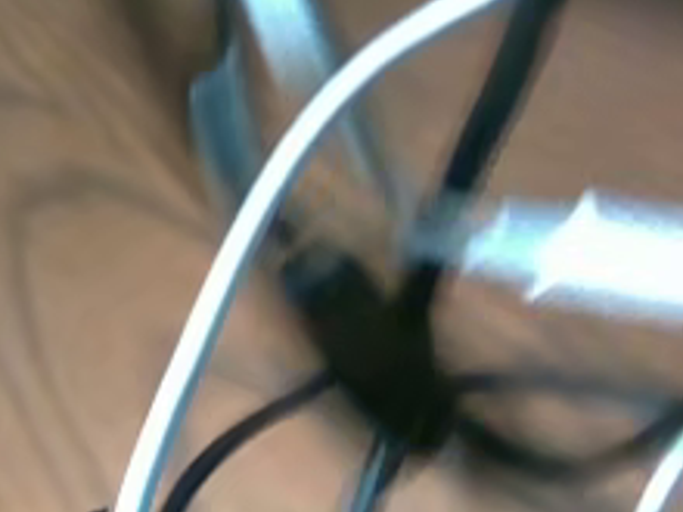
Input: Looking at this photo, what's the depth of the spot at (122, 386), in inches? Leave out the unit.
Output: 11.6
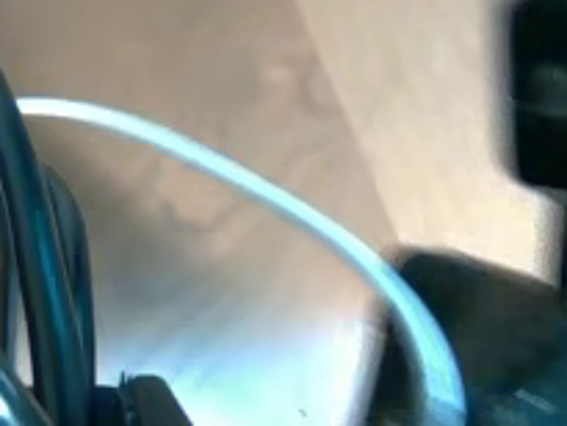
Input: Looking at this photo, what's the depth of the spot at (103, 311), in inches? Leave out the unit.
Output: 17.7
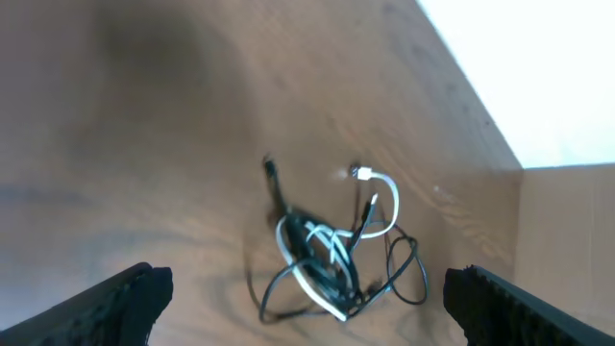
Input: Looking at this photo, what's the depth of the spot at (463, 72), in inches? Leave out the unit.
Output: 27.9
